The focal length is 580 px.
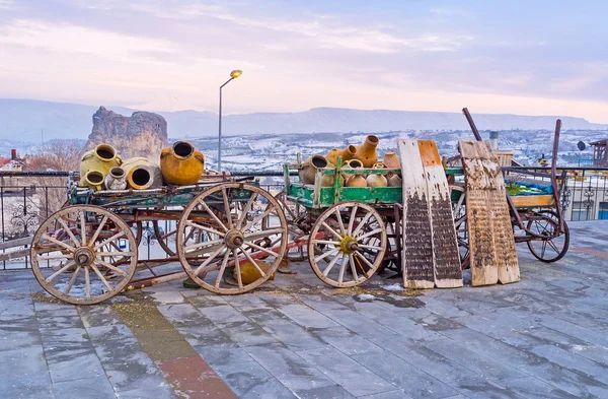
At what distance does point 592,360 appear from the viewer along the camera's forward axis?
4.16 m

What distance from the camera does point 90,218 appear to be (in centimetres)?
543

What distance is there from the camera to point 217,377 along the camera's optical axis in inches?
145

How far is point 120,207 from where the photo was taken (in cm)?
545

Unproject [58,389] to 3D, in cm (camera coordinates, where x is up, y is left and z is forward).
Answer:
(-113, 147, 345)

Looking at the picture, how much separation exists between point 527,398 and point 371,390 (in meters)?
0.95

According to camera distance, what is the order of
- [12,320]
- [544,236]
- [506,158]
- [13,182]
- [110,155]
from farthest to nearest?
[13,182] > [506,158] > [544,236] > [110,155] > [12,320]

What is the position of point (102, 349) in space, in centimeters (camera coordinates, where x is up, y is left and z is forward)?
(-107, 143, 411)

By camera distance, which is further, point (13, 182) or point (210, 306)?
point (13, 182)

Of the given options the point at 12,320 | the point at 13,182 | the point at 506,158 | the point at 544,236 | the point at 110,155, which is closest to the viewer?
the point at 12,320

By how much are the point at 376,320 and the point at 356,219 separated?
171 centimetres

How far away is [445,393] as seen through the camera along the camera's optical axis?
3.53m

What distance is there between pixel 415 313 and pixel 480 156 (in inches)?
92.5

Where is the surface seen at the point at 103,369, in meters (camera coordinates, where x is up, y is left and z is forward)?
(-1.10, 1.30, 3.76)

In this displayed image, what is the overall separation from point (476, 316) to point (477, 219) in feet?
4.87

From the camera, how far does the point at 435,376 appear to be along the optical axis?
3.79 m

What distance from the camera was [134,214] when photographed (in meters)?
5.64

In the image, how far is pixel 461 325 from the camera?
4891 mm

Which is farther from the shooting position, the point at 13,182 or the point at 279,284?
the point at 13,182

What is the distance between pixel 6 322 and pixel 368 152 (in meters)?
4.02

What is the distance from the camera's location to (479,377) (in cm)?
380

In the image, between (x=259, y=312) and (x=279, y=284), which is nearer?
(x=259, y=312)

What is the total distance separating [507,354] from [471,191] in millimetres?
2567
